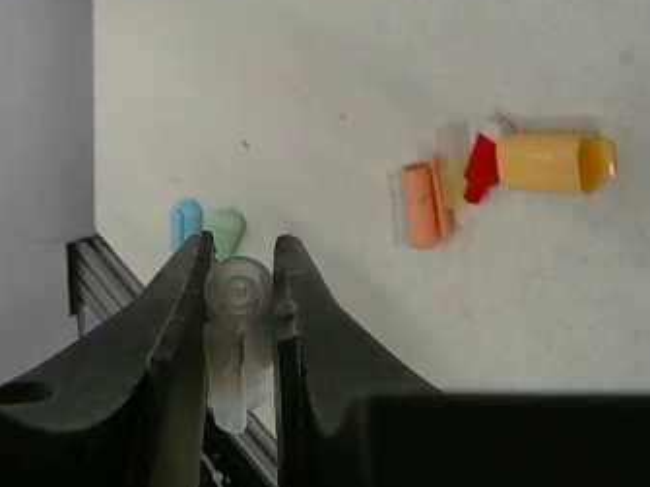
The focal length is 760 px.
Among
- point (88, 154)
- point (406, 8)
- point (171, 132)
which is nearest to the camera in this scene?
point (406, 8)

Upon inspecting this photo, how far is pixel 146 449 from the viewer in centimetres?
7.0

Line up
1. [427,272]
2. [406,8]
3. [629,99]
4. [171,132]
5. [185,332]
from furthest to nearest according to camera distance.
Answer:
[171,132], [427,272], [406,8], [629,99], [185,332]

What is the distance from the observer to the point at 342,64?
41.1cm

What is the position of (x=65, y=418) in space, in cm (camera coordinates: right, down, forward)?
(-2.2, 1.5, 6.5)

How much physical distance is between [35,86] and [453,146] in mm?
496

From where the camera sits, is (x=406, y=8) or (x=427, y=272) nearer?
(x=406, y=8)

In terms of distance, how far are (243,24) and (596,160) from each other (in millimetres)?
259

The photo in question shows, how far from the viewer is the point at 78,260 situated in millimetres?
839

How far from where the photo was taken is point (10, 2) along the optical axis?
0.648 m

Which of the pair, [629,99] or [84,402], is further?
[629,99]

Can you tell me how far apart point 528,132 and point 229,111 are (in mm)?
252

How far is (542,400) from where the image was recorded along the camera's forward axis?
0.036m

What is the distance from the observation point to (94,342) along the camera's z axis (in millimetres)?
94

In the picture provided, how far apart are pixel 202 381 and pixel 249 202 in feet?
1.337

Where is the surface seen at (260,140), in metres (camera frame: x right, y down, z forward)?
(-0.042, -0.068, 0.492)

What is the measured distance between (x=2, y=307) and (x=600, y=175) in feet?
2.242

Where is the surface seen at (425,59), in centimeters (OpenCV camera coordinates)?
(4.8, -8.9, 36.2)

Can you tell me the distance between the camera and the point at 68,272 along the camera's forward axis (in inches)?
32.94

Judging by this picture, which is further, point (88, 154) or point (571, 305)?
point (88, 154)

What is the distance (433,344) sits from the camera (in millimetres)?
411

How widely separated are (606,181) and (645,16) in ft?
0.214

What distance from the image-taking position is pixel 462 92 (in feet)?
1.147
